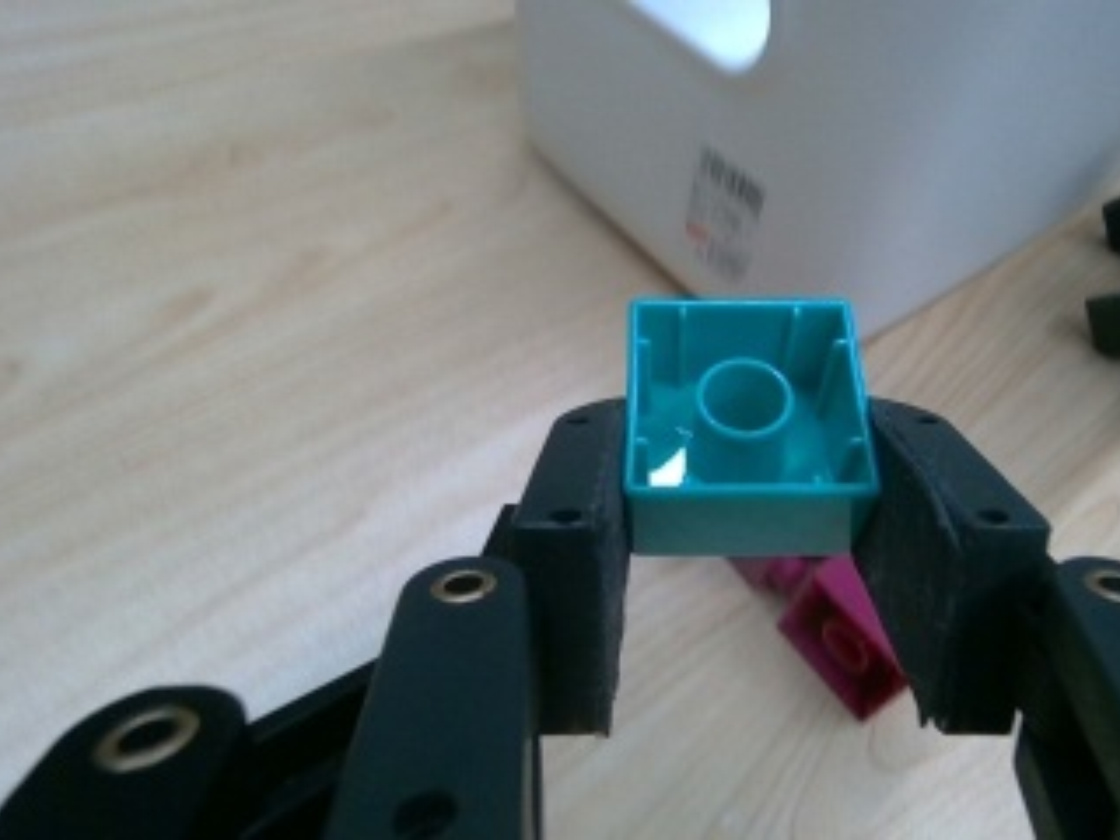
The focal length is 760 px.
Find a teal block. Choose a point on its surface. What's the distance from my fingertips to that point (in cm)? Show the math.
Where the fingertips would meet: pixel (733, 471), depth ≈ 11.4 cm
Teal block: pixel (747, 463), depth ≈ 10.6 cm
Forward = object depth - fingertip depth = 10.6 - 11.4 = -0.8 cm
Right of the fingertips ≈ 0.1 cm
Down from the fingertips ≈ -0.2 cm
Total distance = sqrt(forward^2 + right^2 + down^2) = sqrt((-0.8)^2 + 0.1^2 + (-0.2)^2) = 0.8 cm
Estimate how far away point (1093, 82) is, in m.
0.213
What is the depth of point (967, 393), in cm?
25.9
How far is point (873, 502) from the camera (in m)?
0.094
